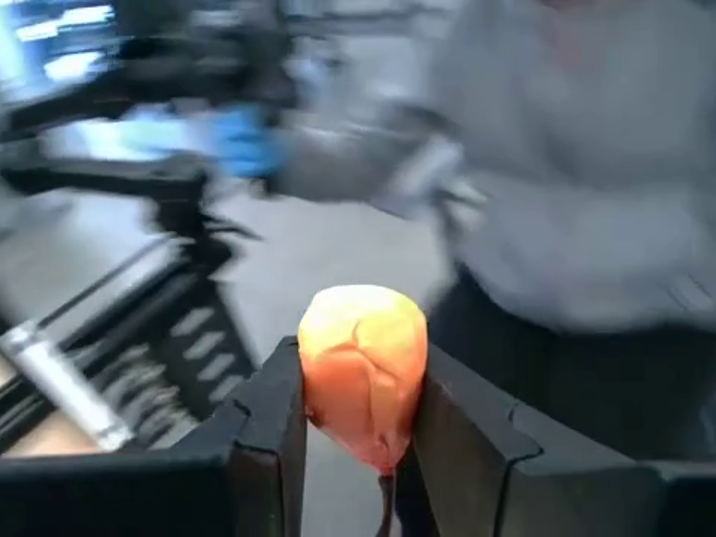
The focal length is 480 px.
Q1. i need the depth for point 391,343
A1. It's 3.5 in away.

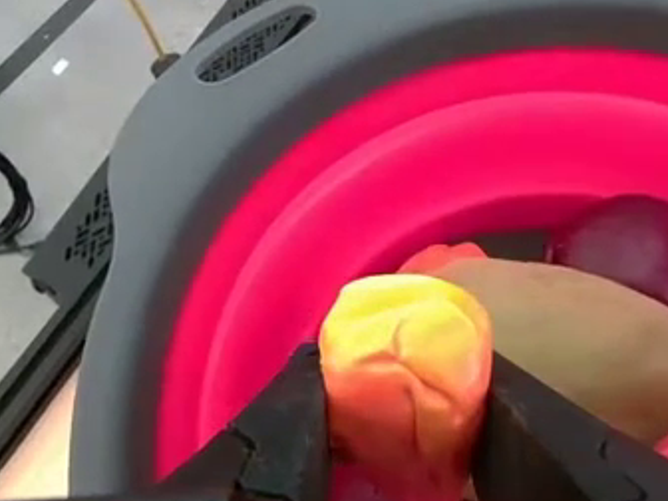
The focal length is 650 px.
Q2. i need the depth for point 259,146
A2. It's 5.4 in away.

